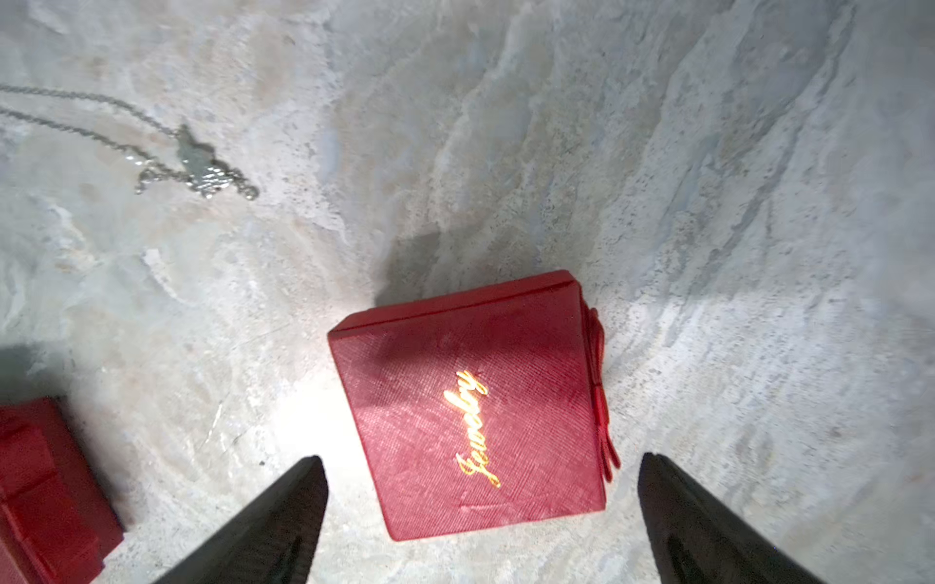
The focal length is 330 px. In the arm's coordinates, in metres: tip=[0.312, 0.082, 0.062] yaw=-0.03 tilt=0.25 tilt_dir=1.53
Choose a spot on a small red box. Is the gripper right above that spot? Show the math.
Small red box: at (469, 372)
Where the gripper would land: (477, 424)
Gap right in the picture ≈ -0.004 m
Gap up in the picture ≈ 0.019 m
Picture right, in the arm's axes = (cos(yaw), sin(yaw)) = (cos(-0.03), sin(-0.03)) = (1.000, -0.030)
Picture up, in the arm's axes = (-sin(yaw), cos(yaw)) = (0.030, 1.000)
Move = gap right × picture right + gap up × picture up = -0.004 × (1.000, -0.030) + 0.019 × (0.030, 1.000) = (-0.003, 0.019) m
Target = tip + move = (0.312, 0.082) + (-0.003, 0.019) = (0.309, 0.101) m
Length of the move = √((-0.003)² + 0.019²) = 0.019 m
Lined up (within 0.02 m)? 0.019 < 0.02, so yes
